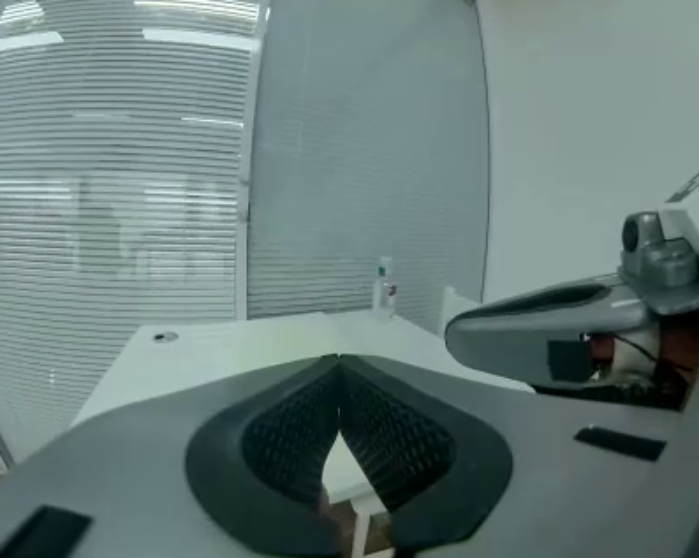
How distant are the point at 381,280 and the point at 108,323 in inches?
33.47

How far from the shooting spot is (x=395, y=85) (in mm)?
860

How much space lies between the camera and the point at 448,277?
45.35 inches

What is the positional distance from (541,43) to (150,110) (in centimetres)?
171.9

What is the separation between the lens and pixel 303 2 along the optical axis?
63.6 cm

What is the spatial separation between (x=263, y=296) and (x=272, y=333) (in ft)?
0.653

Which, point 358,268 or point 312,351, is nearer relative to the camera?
point 312,351

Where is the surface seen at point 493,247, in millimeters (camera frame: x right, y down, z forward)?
(715, -139, 1226)

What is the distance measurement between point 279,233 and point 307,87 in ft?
1.654

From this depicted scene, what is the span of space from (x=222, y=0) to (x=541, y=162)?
146.3cm

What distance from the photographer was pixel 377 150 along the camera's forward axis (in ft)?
2.911

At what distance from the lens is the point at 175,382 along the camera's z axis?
0.459 metres

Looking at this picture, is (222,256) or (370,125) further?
(370,125)

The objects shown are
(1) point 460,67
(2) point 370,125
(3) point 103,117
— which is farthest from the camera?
(1) point 460,67

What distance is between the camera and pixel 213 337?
2.182ft

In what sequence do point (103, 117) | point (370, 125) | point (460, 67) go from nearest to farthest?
point (103, 117), point (370, 125), point (460, 67)

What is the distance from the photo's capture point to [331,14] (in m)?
0.690

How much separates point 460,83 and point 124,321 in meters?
1.638

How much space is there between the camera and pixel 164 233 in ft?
2.156

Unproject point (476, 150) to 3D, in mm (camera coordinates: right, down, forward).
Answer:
(615, -593, 1104)

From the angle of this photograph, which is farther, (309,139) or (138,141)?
(309,139)

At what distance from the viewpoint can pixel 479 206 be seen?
1.172 metres

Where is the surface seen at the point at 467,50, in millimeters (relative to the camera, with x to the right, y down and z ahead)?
(624, -1131, 982)
